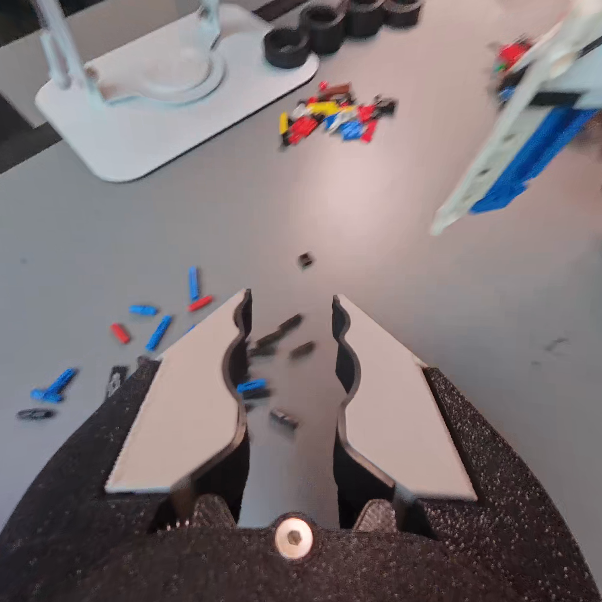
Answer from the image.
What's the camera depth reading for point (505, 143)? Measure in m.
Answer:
0.134 m
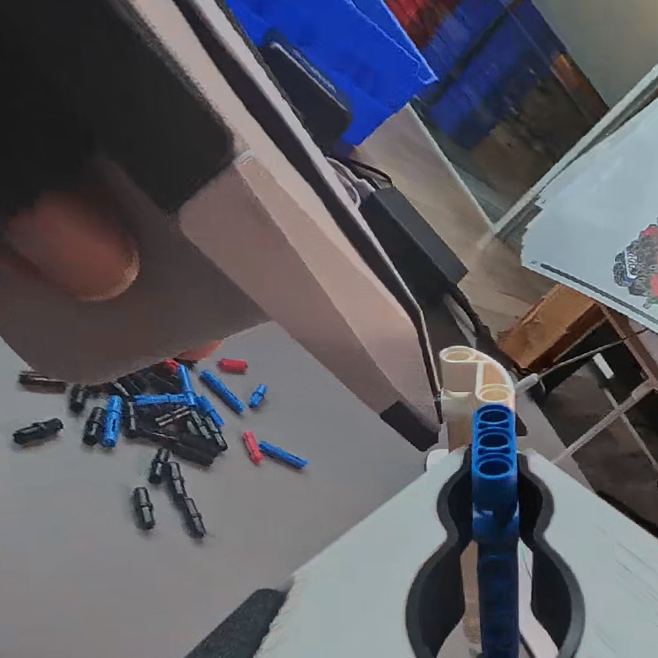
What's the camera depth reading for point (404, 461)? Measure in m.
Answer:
0.409 m
